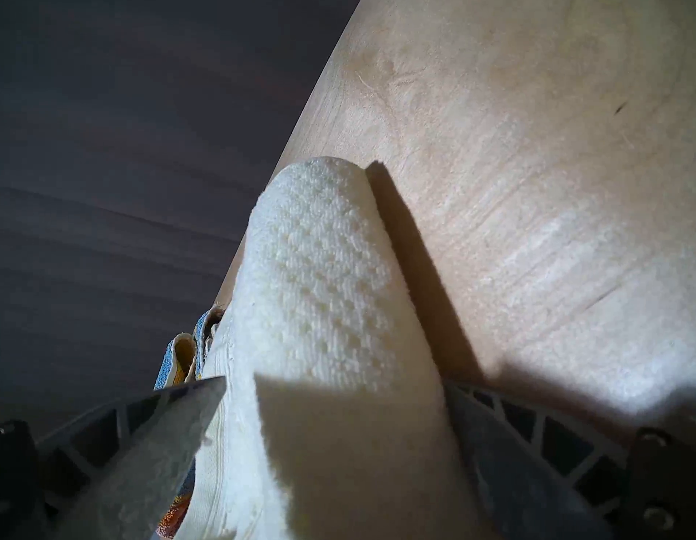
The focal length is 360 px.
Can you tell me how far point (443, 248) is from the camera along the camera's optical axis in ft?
0.44

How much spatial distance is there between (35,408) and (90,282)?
1364mm

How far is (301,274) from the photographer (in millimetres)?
129

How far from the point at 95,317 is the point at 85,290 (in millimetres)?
174

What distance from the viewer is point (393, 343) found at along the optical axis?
0.355 feet

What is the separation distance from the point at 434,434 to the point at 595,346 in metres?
0.05

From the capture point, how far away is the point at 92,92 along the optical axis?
683 millimetres

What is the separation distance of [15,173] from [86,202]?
0.20m

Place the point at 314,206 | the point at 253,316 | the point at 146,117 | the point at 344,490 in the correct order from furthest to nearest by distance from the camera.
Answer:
the point at 146,117, the point at 314,206, the point at 253,316, the point at 344,490

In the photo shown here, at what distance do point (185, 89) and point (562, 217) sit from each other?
2.812 ft

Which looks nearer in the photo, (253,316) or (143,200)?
(253,316)

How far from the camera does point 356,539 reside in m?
0.07

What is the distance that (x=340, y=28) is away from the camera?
715mm

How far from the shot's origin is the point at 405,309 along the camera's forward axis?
0.12 metres

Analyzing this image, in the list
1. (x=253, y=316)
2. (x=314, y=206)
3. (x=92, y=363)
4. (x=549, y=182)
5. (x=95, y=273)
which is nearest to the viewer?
(x=549, y=182)

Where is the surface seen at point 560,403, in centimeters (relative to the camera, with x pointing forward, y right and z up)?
(8.8, 5.6, -3.5)

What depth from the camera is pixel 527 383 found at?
0.10 meters

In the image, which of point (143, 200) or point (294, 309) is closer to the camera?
point (294, 309)

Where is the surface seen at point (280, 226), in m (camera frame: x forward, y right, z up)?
(0.151, -0.028, 0.019)

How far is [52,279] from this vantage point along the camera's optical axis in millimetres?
1051

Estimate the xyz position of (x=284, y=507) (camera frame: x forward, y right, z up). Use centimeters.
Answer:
(8.3, -1.6, -6.0)

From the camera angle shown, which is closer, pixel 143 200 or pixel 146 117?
pixel 146 117

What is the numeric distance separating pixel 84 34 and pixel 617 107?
0.89 m
